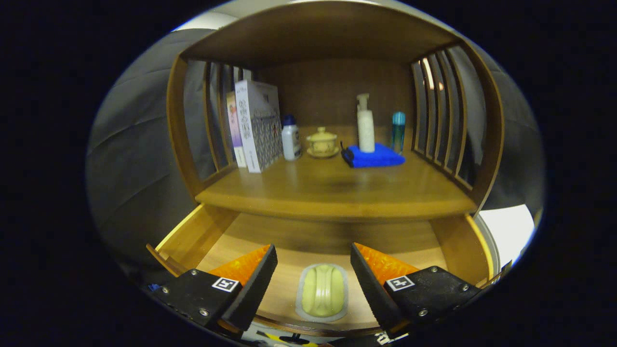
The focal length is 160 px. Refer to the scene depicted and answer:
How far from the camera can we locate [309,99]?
0.44 metres

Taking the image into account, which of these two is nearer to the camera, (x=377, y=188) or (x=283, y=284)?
(x=283, y=284)

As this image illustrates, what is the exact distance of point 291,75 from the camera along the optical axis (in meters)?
0.40

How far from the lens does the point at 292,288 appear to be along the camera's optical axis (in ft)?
0.60

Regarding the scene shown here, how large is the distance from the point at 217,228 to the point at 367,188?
0.32 m

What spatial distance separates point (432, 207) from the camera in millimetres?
183

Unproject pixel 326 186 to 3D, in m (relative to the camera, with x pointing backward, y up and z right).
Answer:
(-0.271, -0.014, 0.024)

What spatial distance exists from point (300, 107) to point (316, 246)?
0.45 metres

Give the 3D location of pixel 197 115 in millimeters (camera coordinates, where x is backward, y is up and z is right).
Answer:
(-244, 158, -247)

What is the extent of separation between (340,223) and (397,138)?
0.30 metres

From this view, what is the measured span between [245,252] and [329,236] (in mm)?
168

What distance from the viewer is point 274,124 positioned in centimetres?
40.4

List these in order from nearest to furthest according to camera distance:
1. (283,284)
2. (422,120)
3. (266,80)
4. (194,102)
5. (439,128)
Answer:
(283,284)
(194,102)
(439,128)
(422,120)
(266,80)

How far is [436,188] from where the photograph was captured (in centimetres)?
22.7

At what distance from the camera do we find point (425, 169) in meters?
0.31

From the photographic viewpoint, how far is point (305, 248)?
260 millimetres

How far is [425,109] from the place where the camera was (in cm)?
32.2

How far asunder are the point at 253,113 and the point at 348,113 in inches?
11.34

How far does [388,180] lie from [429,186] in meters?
0.08

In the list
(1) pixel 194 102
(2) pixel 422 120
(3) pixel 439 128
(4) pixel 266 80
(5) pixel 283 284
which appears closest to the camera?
(5) pixel 283 284

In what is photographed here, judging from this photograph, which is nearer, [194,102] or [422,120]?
[194,102]

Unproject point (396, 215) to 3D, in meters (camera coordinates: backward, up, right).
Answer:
(-0.186, -0.055, 0.112)
